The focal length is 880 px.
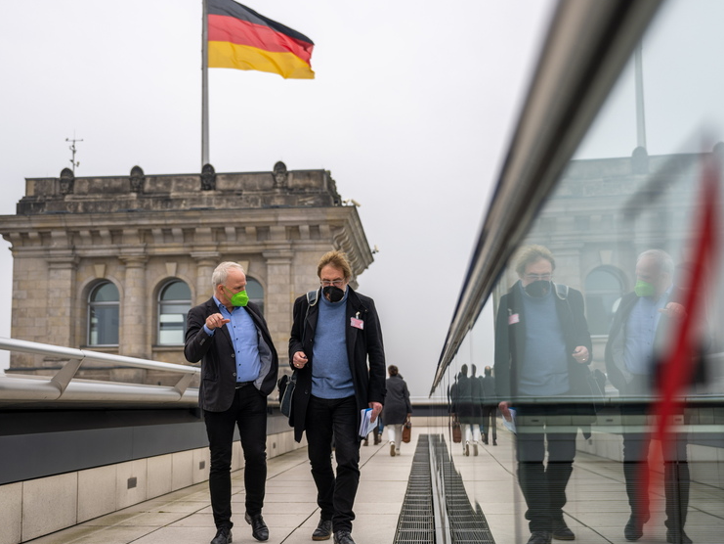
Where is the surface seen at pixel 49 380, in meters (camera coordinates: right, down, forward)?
(-2.20, 0.76, 6.16)

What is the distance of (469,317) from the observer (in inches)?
146

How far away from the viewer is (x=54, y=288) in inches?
1319

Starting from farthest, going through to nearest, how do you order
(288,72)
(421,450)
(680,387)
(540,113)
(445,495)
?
(288,72) > (421,450) > (445,495) > (540,113) > (680,387)

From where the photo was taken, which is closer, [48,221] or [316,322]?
[316,322]

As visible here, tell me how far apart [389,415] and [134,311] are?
19.2 meters

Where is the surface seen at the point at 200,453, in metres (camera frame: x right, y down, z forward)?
(-1.91, 2.15, 10.36)

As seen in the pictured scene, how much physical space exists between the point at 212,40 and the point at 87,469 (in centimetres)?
2694

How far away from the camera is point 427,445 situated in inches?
796

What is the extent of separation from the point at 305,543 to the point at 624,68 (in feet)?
17.7

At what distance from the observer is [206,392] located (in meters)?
5.98

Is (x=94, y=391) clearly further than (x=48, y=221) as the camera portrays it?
No

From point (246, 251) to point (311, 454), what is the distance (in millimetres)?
27107

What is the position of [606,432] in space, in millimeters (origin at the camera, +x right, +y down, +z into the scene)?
(325, 214, 1163)

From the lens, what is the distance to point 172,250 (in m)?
33.3

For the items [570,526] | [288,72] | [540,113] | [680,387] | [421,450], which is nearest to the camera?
[680,387]

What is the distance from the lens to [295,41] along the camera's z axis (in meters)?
31.7

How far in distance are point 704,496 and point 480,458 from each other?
93.2 inches

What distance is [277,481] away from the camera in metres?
10.6

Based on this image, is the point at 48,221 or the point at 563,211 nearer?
the point at 563,211

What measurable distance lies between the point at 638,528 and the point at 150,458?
793 centimetres

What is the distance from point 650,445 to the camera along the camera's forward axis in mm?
951

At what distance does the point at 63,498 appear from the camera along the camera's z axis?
20.9 feet
